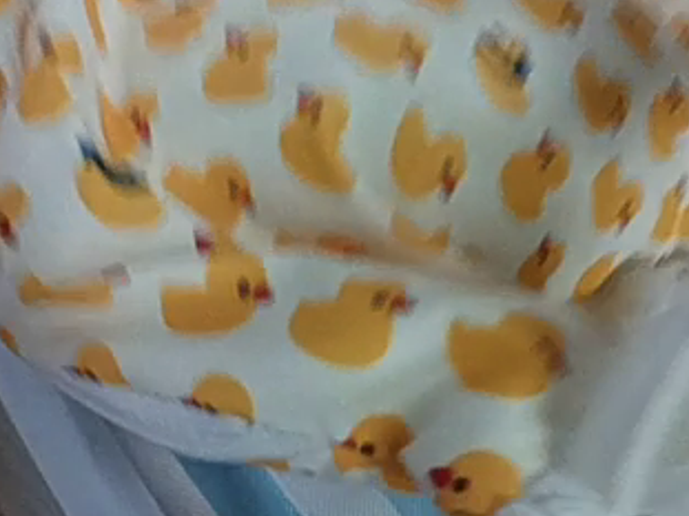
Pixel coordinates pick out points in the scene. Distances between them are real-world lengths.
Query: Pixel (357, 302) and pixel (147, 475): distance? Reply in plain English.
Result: 88 mm or so.
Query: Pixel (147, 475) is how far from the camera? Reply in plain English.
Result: About 170 mm from the camera.
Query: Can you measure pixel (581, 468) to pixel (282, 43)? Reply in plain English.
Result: About 89 mm apart.
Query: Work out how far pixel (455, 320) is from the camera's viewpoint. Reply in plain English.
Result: Depth: 105 mm.
